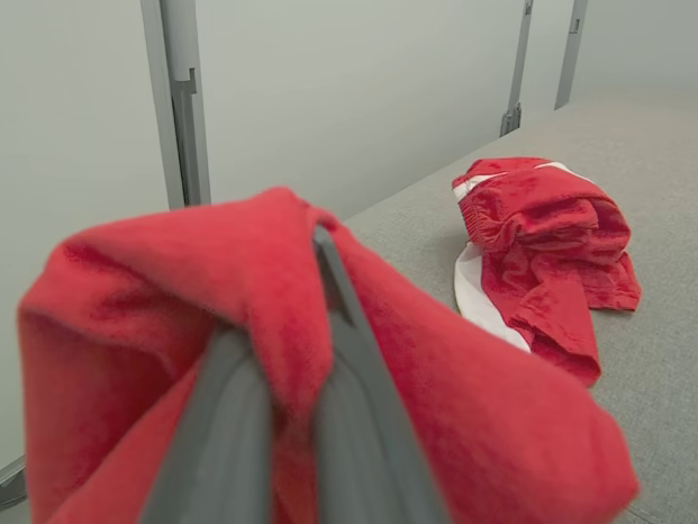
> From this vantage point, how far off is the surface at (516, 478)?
The depth is 9.9 centimetres.
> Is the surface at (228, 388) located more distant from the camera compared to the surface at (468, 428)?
No
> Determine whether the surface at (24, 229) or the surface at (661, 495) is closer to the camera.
Pretty sure it's the surface at (661, 495).
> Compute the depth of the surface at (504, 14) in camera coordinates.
Roughly 131.3 centimetres.
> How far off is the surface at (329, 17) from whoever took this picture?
About 83.6 centimetres from the camera.
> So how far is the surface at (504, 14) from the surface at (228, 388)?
About 144.6 centimetres.
